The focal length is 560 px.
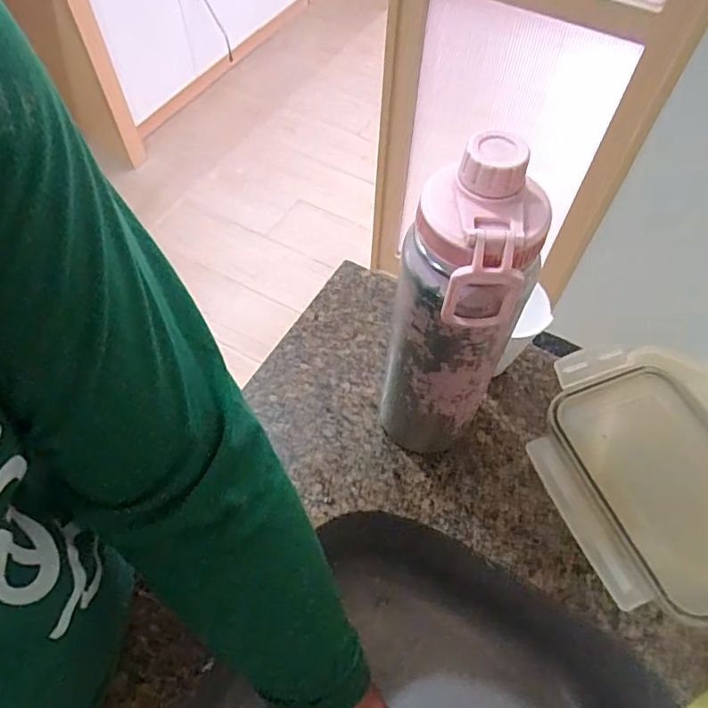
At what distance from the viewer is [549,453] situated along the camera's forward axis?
0.402 metres

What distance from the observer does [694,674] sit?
393mm

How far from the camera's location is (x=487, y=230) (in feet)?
0.878

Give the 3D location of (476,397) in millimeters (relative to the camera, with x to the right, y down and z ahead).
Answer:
(88, 31, 398)

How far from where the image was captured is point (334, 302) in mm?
557

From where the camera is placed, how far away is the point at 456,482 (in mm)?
461

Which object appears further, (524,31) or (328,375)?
(524,31)

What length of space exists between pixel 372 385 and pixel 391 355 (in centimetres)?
3.7

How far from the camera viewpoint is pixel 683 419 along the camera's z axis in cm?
43.0

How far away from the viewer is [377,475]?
1.515 ft

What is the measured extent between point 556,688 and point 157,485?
0.463 metres

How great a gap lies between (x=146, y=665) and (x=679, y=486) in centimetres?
39.6

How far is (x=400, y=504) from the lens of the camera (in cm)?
45.1

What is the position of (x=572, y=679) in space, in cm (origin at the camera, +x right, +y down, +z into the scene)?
(20.8, 30.9, 52.9)

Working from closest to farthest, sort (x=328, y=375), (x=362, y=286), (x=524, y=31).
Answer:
(x=328, y=375) < (x=362, y=286) < (x=524, y=31)

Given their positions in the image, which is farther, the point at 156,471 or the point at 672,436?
the point at 672,436

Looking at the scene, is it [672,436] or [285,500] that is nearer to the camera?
[285,500]

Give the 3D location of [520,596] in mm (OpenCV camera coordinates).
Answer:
(163, 238, 547)

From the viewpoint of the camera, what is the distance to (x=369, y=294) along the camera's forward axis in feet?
1.835

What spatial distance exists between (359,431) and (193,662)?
0.695 feet

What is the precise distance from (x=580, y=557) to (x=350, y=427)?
0.208 metres

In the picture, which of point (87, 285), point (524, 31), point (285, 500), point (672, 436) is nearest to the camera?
point (87, 285)

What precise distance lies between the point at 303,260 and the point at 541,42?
2.993ft
